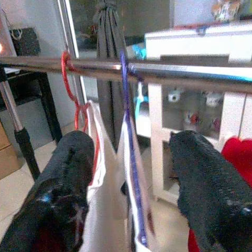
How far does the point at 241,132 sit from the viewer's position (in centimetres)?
74.0

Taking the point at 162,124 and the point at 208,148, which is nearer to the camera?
the point at 208,148

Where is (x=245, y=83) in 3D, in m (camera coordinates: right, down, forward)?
(0.075, -0.027, 0.136)

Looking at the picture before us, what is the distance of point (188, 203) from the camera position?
0.08 m

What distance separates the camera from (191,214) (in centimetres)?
7.7

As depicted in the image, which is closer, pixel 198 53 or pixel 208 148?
pixel 208 148

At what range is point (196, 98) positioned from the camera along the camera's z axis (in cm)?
92.6

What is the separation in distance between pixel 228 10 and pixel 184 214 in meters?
0.94

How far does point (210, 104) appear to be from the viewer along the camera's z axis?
0.85m

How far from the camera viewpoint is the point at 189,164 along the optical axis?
0.08m

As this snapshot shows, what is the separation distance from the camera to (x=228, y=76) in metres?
0.14

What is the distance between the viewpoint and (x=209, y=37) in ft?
2.19

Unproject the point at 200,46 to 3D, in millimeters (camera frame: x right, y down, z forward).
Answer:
(242, -261, 695)

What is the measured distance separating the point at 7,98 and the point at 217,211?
1.868 ft

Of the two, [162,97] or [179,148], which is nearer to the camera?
[179,148]

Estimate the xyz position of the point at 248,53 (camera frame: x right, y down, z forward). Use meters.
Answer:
(0.354, -0.210, 0.624)

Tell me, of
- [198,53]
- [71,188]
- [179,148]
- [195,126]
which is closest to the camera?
[71,188]

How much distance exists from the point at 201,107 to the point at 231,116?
0.19 meters

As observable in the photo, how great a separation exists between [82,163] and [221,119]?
2.544 ft

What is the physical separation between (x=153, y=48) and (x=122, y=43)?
0.46 m

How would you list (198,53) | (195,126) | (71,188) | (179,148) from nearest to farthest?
(71,188) < (179,148) < (198,53) < (195,126)

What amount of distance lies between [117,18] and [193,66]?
1137 mm

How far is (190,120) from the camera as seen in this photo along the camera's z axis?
986 millimetres
